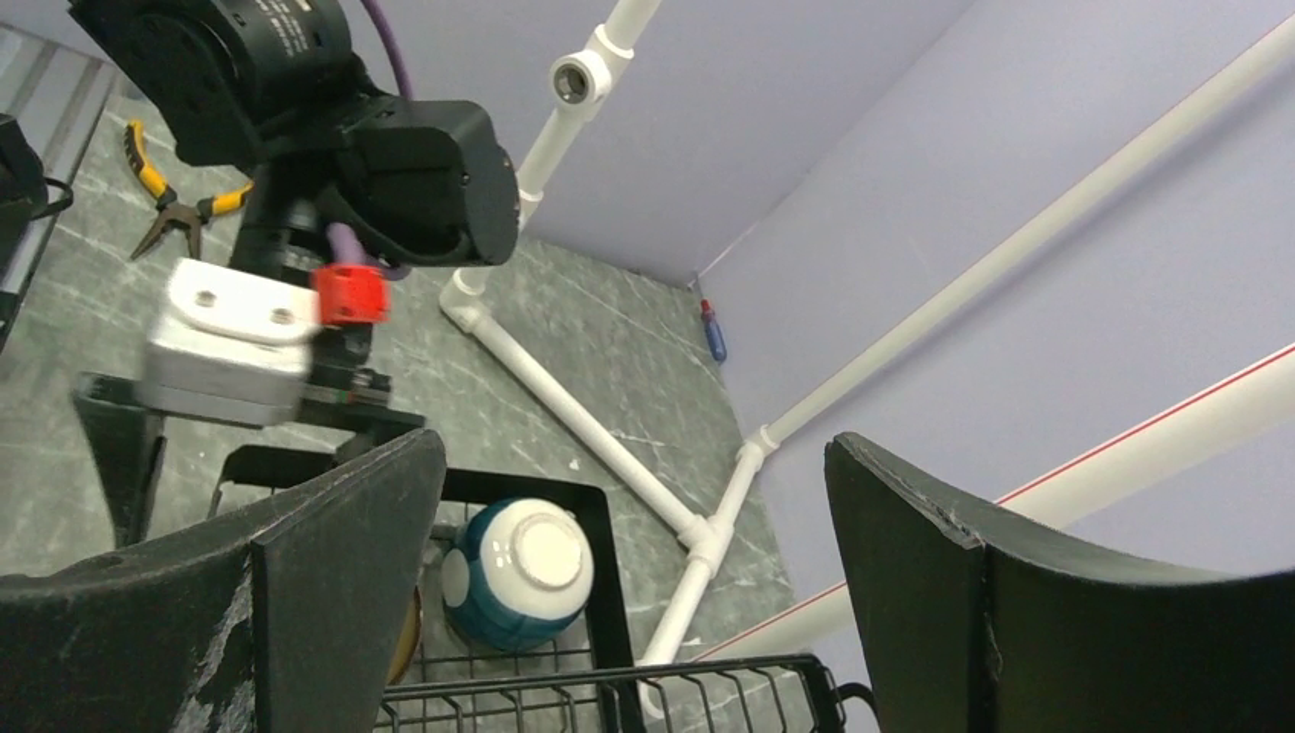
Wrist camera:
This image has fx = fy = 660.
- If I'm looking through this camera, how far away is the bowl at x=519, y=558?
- 473 mm
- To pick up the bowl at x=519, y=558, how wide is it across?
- 111 mm
